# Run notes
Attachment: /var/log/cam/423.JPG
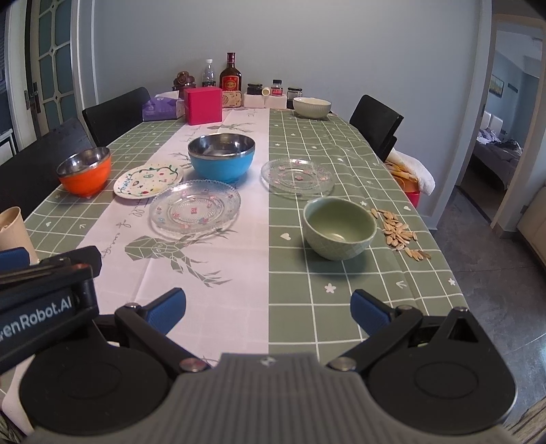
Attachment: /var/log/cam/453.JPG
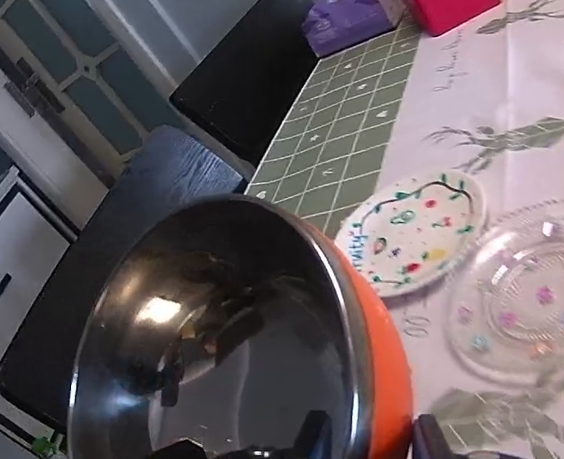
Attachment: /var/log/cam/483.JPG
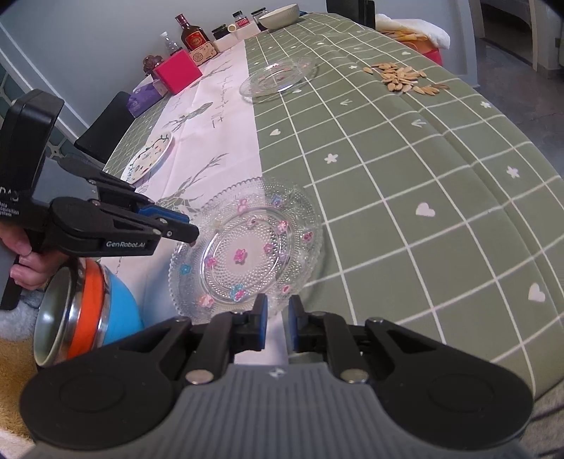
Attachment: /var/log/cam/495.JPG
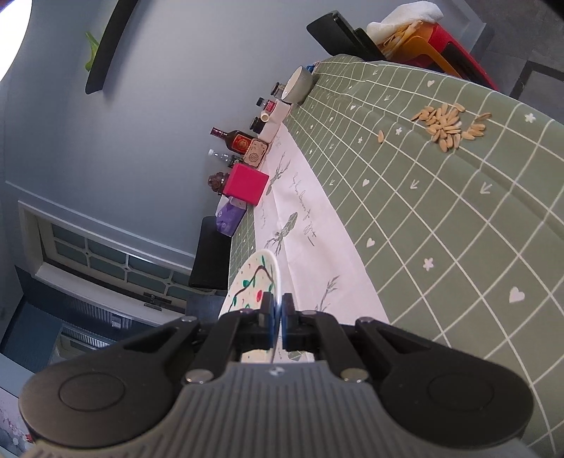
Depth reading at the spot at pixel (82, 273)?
70.6 inches
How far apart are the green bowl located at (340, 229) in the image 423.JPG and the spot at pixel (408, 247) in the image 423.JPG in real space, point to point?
4.6 inches
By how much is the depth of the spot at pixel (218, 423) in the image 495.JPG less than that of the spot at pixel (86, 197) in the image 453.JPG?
79.4 inches
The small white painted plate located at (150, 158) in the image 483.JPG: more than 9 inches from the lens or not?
yes
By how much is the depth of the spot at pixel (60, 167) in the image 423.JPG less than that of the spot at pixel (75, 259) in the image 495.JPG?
51.2 inches
